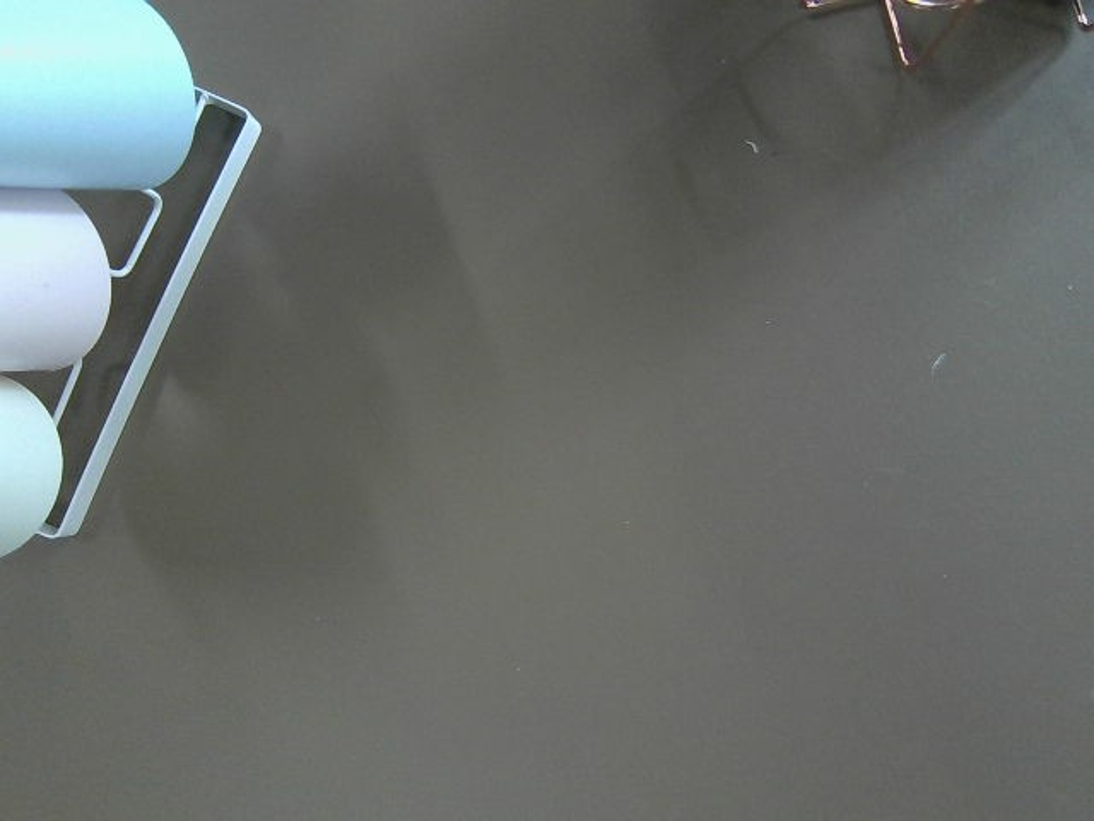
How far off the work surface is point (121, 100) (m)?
approximately 0.115 metres
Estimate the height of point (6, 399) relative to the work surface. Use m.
approximately 0.096 metres
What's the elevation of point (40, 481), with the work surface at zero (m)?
approximately 0.090 metres
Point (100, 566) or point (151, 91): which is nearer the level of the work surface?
point (100, 566)
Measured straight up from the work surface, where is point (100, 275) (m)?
approximately 0.092 metres
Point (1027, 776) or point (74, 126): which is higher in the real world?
point (74, 126)
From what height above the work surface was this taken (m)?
approximately 0.385 metres
